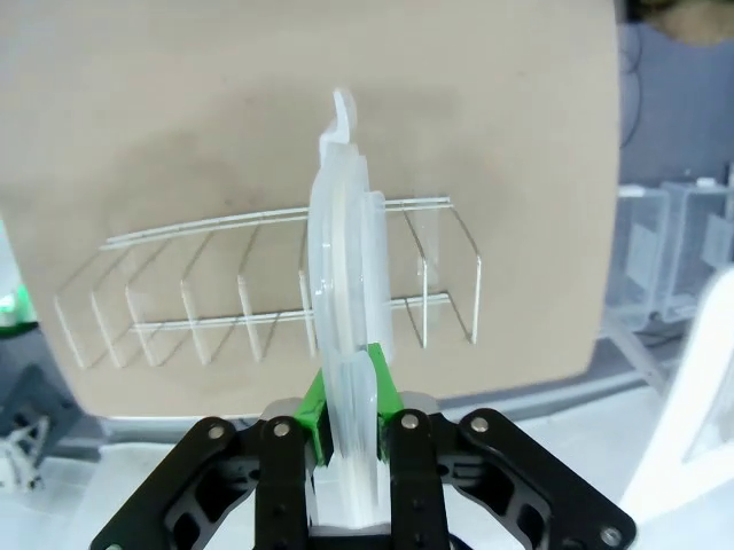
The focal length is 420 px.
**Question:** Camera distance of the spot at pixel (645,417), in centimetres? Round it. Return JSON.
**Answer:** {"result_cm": 143}

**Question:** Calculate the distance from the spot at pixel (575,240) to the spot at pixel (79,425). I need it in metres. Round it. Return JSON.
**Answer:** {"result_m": 2.10}

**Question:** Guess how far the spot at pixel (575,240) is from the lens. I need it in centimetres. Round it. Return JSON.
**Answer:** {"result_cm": 35}

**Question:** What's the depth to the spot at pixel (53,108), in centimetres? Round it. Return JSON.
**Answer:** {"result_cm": 27}

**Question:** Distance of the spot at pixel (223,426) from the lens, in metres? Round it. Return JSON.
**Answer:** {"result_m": 0.10}

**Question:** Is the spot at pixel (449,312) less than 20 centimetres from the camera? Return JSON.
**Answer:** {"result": false}

